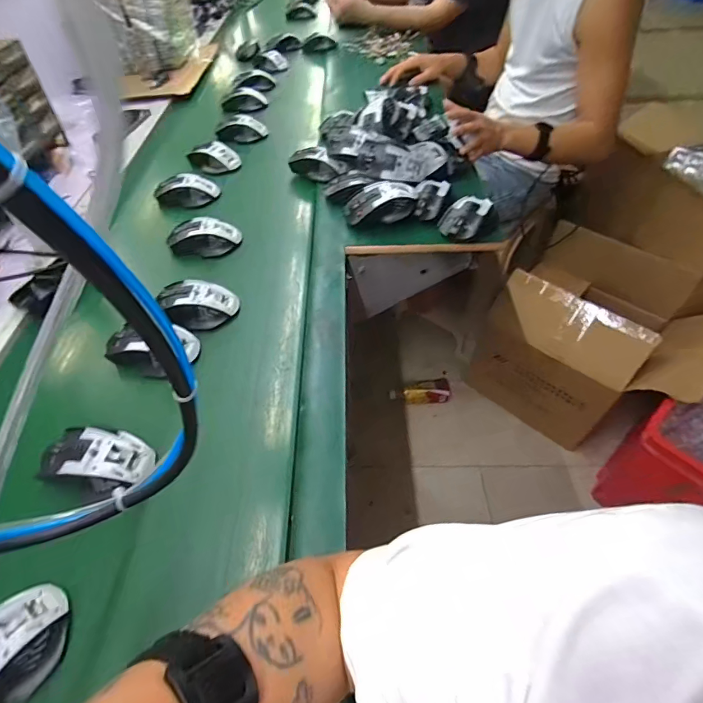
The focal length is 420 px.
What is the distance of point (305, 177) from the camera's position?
31.87 inches

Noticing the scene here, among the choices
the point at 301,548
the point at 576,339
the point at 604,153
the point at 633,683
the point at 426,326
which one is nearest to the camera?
the point at 633,683

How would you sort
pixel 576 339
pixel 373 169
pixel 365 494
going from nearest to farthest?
pixel 373 169
pixel 576 339
pixel 365 494

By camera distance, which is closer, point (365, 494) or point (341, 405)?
point (341, 405)

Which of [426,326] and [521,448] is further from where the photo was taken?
[426,326]

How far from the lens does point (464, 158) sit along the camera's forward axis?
766 mm

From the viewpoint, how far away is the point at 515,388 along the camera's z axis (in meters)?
1.23

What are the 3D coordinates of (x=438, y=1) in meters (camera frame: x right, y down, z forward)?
(0.261, -1.055, 1.286)

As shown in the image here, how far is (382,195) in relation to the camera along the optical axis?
2.156ft

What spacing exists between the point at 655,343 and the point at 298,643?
1054 mm

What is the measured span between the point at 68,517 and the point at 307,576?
0.15m

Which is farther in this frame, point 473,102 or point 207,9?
point 207,9

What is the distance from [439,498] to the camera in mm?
1170

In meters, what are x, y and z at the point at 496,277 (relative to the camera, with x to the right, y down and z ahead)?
(0.427, -0.218, 1.279)

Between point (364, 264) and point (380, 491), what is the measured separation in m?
0.72

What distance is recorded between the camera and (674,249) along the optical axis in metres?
1.10

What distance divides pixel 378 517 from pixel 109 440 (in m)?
0.87

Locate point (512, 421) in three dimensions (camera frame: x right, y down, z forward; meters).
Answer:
(0.478, 0.209, 1.298)

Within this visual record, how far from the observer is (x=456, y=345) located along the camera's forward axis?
4.835 feet

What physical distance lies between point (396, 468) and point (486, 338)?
44.6 centimetres

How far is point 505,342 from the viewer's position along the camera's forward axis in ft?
3.85

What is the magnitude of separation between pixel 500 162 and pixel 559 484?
0.88 m

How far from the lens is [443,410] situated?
1324 millimetres
